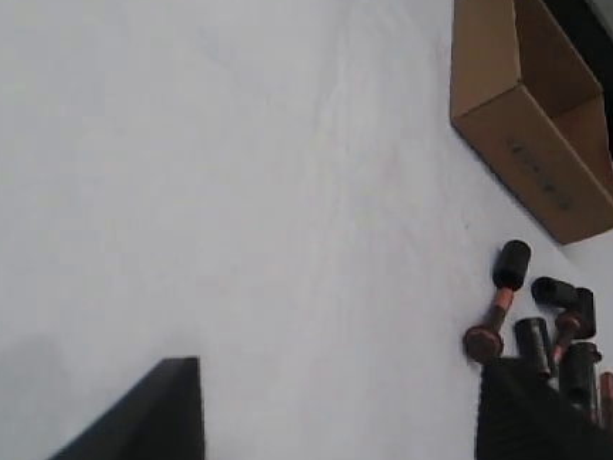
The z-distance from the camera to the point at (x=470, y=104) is 0.43 m.
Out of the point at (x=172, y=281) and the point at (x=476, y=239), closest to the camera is the point at (x=172, y=281).
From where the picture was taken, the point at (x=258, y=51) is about 0.31 m away.
